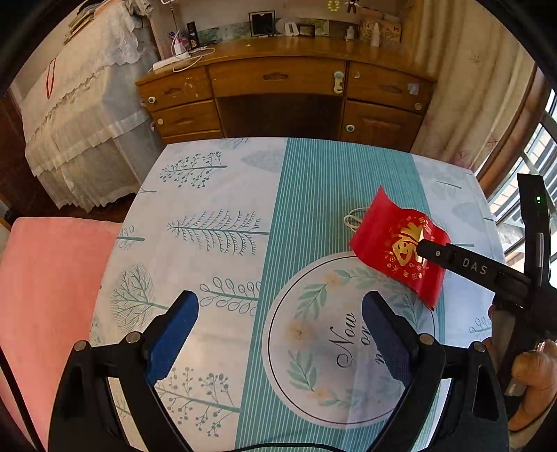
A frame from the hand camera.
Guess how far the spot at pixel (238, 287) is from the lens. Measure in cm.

22.9 cm.

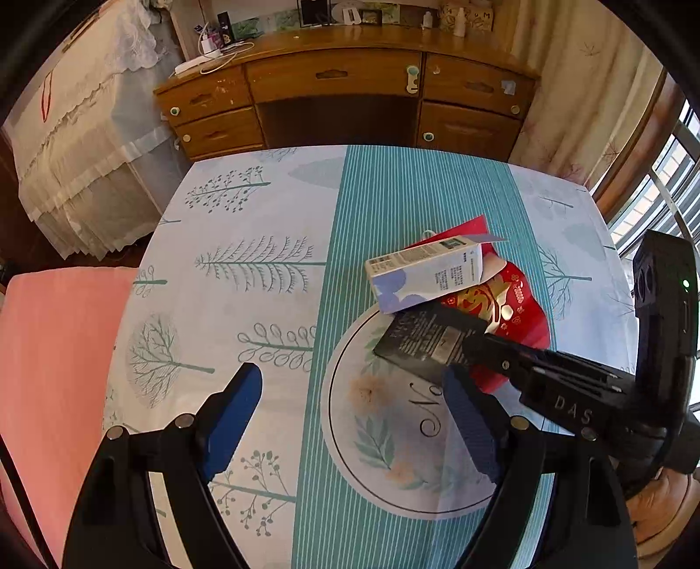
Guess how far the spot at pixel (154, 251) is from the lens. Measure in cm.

27.3 cm.

